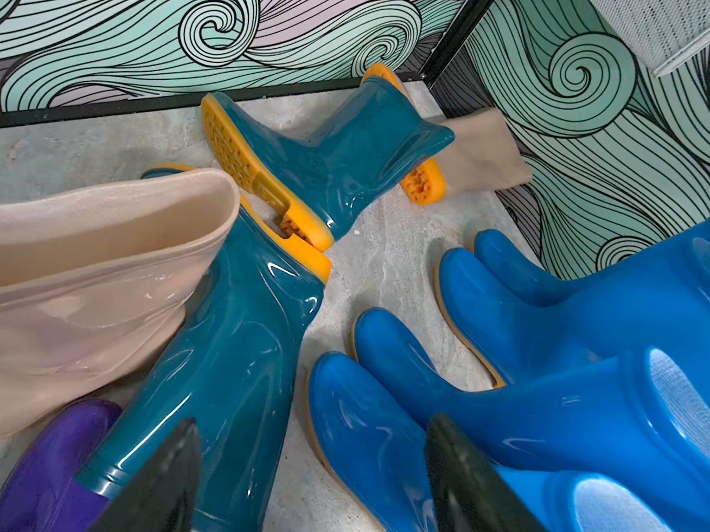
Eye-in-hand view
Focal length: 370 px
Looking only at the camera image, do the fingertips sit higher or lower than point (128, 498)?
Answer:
higher
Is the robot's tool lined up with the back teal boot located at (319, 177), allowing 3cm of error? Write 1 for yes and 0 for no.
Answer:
0
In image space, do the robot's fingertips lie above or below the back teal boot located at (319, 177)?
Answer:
below
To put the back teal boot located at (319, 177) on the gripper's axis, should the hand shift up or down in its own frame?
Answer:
down
